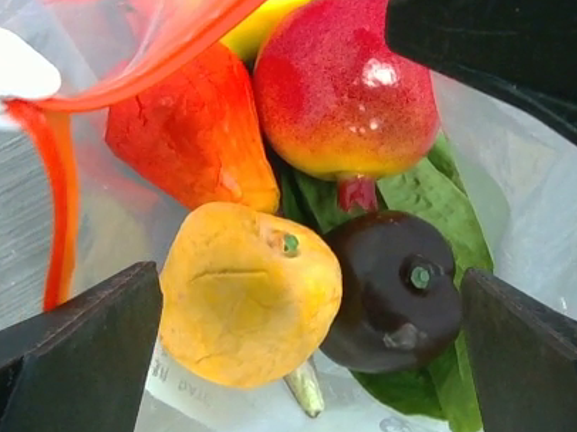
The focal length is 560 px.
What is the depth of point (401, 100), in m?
0.192
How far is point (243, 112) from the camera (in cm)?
19.6
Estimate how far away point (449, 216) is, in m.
0.232
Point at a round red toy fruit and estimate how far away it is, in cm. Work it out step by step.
Position in the image: (347, 108)
Edges: (299, 8), (382, 175)
Apparent size = √((382 - 299)² + (175 - 8)²) = 186 px
Actual size ≈ 6.8 cm
Distance = focal length × actual size / apparent size = 560 × 6.8 / 186 = 20.5 cm
